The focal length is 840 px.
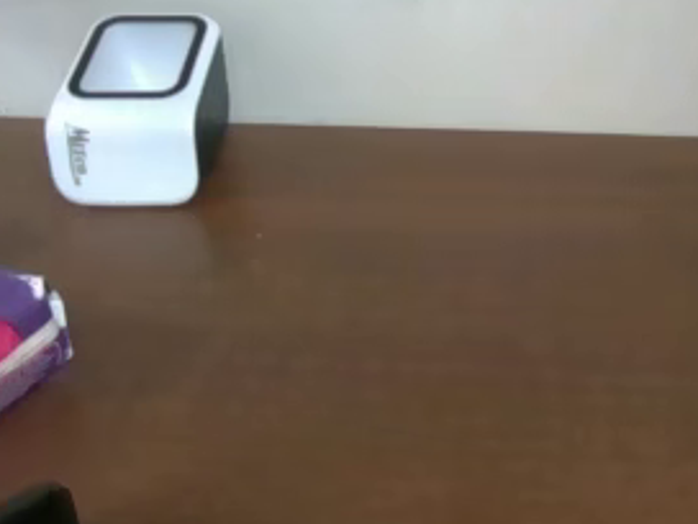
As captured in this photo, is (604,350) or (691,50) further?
(691,50)

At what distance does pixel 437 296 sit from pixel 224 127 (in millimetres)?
248

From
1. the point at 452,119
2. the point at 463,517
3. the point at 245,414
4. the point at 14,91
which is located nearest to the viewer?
the point at 463,517

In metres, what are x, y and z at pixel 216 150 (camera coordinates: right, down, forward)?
(-0.088, -0.077, 0.597)

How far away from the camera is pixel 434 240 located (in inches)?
19.31

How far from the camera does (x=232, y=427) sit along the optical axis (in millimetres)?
371

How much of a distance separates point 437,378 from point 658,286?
0.139 meters

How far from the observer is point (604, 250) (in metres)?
0.464

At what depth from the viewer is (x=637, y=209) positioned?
0.503 m

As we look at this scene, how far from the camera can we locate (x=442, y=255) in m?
0.473

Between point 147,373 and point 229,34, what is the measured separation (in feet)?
0.999

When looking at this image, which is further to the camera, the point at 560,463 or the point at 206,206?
the point at 206,206

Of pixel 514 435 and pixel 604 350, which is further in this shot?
pixel 604 350

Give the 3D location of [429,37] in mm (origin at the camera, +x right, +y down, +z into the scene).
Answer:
(59, -161, 590)

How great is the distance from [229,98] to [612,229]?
1.030ft

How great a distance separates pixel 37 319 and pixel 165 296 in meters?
0.092

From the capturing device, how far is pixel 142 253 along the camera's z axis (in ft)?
1.647

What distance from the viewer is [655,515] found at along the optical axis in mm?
303

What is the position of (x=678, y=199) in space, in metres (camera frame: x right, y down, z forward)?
(0.212, -0.040, 0.509)

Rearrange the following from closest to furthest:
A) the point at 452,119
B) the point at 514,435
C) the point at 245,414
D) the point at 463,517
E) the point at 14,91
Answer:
1. the point at 463,517
2. the point at 514,435
3. the point at 245,414
4. the point at 452,119
5. the point at 14,91

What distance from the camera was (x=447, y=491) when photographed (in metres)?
0.325

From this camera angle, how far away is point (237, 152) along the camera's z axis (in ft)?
2.018

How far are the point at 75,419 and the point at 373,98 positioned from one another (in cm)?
33.4
